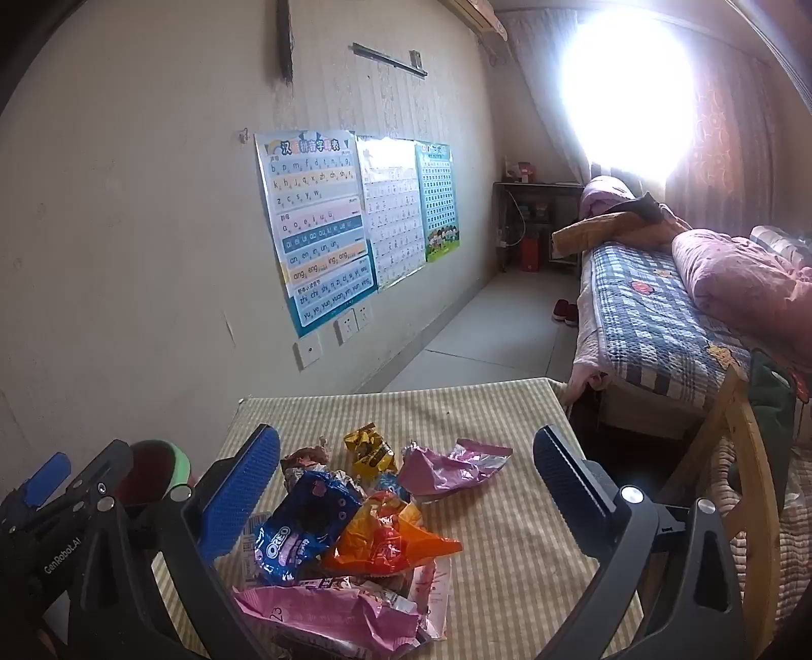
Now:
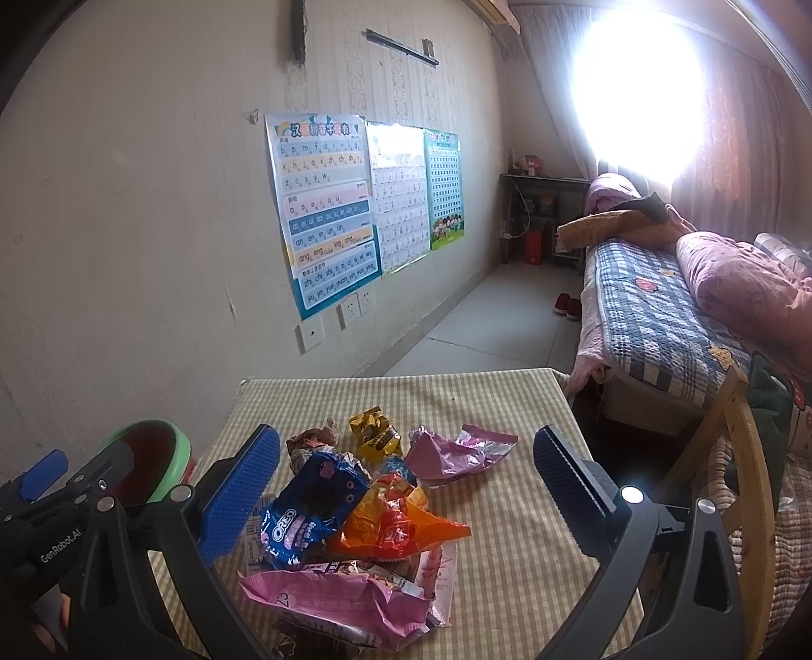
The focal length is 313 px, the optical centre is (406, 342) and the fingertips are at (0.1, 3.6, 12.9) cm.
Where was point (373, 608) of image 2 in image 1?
[363, 622]
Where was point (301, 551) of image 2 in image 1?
[295, 567]
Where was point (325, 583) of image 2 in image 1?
[317, 598]
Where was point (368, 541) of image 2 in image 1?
[361, 557]
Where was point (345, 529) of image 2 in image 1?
[338, 545]
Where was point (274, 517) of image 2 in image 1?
[268, 534]
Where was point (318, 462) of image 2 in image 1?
[310, 480]
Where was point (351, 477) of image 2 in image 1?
[343, 495]
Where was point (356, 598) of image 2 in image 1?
[347, 613]
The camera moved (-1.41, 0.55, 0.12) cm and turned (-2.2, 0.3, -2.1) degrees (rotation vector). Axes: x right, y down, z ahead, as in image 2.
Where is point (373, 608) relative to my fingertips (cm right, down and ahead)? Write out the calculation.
Same point in image 1: (363, 622)
Lens distortion: too large to triangulate
Depth ≈ 14.9 cm
Right of the camera ≈ -2.2 cm
Down from the camera ≈ 17.4 cm
From the fingertips = (right, down, depth) - fingertips = (-2.2, 17.4, 14.9) - (0.1, 3.6, 12.9) = (-2.3, 13.8, 2.0) cm
Would the fingertips close on that exact spot? no
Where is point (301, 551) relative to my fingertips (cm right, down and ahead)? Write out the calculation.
Same point in image 1: (295, 567)
Lens distortion: too large to triangulate
Depth ≈ 19.8 cm
Right of the camera ≈ -8.3 cm
Down from the camera ≈ 16.6 cm
From the fingertips = (right, down, depth) - fingertips = (-8.3, 16.6, 19.8) - (0.1, 3.6, 12.9) = (-8.4, 13.0, 6.9) cm
Would the fingertips close on that exact spot? no
